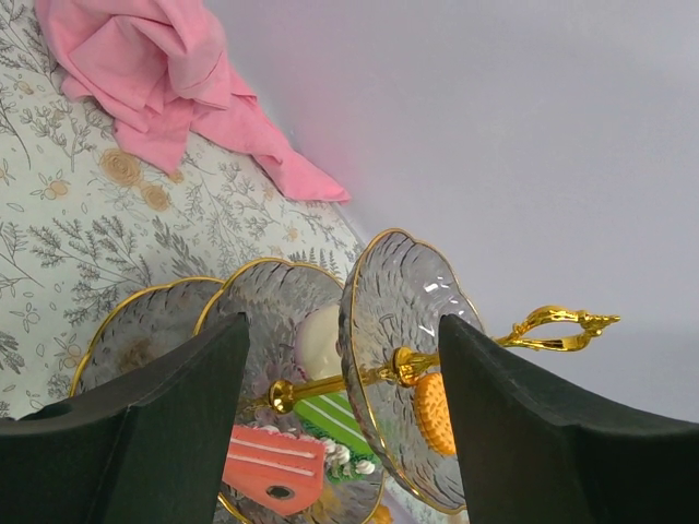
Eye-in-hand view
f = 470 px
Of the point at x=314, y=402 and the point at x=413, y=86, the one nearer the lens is the point at x=314, y=402.
